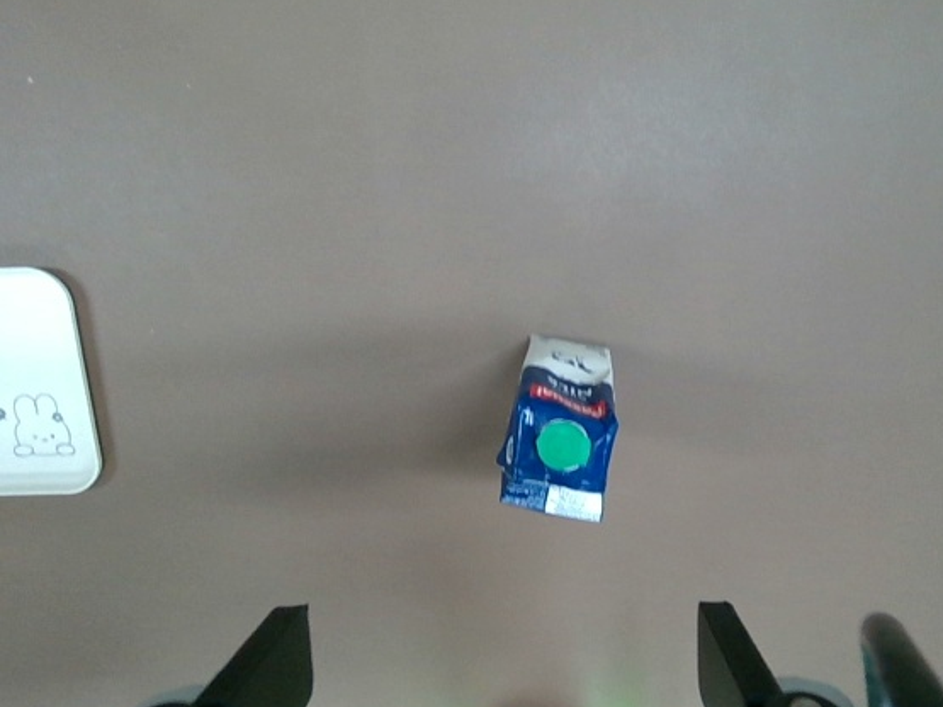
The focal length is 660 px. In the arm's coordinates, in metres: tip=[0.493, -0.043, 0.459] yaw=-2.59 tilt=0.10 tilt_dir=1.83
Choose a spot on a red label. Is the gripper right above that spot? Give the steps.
Red label: pixel (595, 410)
Going straight down, the gripper lands at: (545, 334)
Offset right in the image ≈ 0.039 m
Offset up in the image ≈ -0.034 m
Image right, in the arm's axes = (cos(yaw), sin(yaw)) = (cos(-2.59), sin(-2.59)) = (-0.852, -0.524)
Image up, in the arm's axes = (-sin(yaw), cos(yaw)) = (0.524, -0.852)
Move = offset right · image right + offset up · image up = 0.039 · (-0.852, -0.524) + (-0.034) · (0.524, -0.852) = (-0.051, 0.009) m
New position = tip + move = (0.493, -0.043) + (-0.051, 0.009) = (0.442, -0.034) m
Length of the move = √((-0.051)² + 0.009²) = 0.052 m
Lined up (within 0.02 m)? 0.052 ≥ 0.02, so no
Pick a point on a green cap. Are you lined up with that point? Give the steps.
Green cap: pixel (564, 444)
Going straight down, the gripper lands at: (545, 334)
Offset right in the image ≈ 0.016 m
Offset up in the image ≈ -0.044 m
Image right, in the arm's axes = (cos(yaw), sin(yaw)) = (cos(-2.59), sin(-2.59)) = (-0.852, -0.524)
Image up, in the arm's axes = (-sin(yaw), cos(yaw)) = (0.524, -0.852)
Move = offset right · image right + offset up · image up = 0.016 · (-0.852, -0.524) + (-0.044) · (0.524, -0.852) = (-0.037, 0.029) m
New position = tip + move = (0.493, -0.043) + (-0.037, 0.029) = (0.456, -0.014) m
Length of the move = √((-0.037)² + 0.029²) = 0.047 m
Lined up (within 0.02 m)? 0.047 ≥ 0.02, so no
